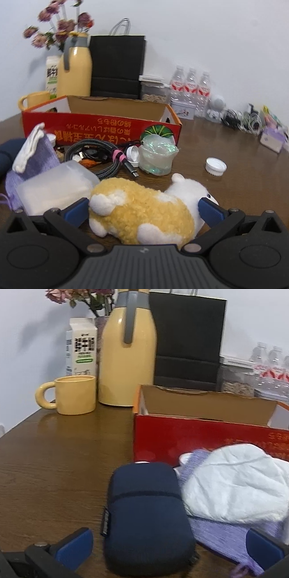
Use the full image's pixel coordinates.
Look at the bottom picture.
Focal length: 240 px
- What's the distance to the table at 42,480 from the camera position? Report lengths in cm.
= 26.6
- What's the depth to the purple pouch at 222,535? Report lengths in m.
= 0.201
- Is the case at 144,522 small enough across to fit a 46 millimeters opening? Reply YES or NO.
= NO.
